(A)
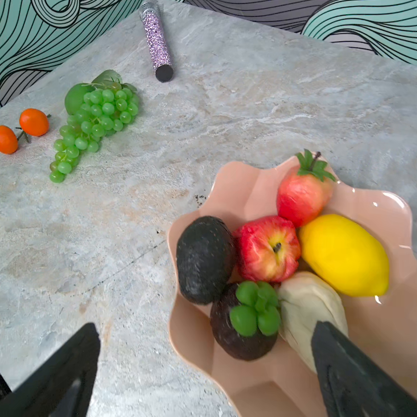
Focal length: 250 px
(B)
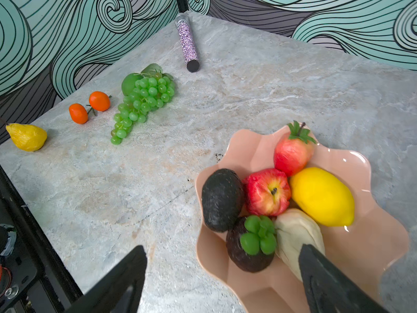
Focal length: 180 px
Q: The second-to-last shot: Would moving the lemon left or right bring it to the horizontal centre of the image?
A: left
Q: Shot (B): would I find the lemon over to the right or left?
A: right
